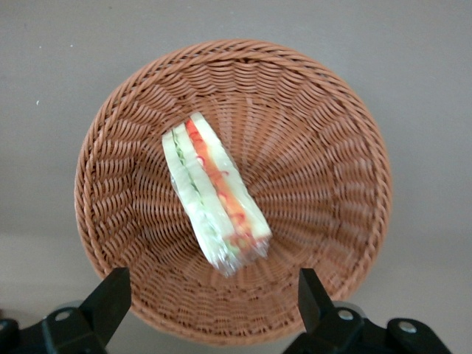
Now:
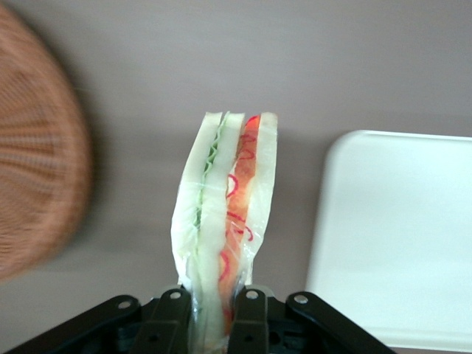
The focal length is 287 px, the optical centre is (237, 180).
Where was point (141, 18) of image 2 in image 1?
[415, 85]
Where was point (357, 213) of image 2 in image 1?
out of view
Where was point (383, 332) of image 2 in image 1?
out of view
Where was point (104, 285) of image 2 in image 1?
hidden
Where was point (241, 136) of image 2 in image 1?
moved
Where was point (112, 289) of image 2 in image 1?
hidden
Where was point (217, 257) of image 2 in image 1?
moved
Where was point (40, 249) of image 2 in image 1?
hidden
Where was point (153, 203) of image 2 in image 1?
[395, 251]
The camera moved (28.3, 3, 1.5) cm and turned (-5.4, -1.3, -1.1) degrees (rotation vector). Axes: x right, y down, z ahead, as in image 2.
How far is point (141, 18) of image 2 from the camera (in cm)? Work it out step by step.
Same point in image 1: (415, 85)
Lens distortion: small
With the camera's turn undone = (415, 85) rotated by (5.4, 1.3, 1.1) degrees = (433, 56)
Shift in x = 433 - 141 = 292 px
Pixels from centre = 433 - 237 = 196 px
Depth = (focal length * move right - pixels from centre * move ahead) / shift = (287 * 28.3 - 196 * 1.5) / 292 = (8122.1 - 294) / 292 = 7828.1 / 292 = 26.8 cm
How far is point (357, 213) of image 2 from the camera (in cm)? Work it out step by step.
Same point in image 1: out of view, so can't triangulate
Depth by eye: about 31.6 cm
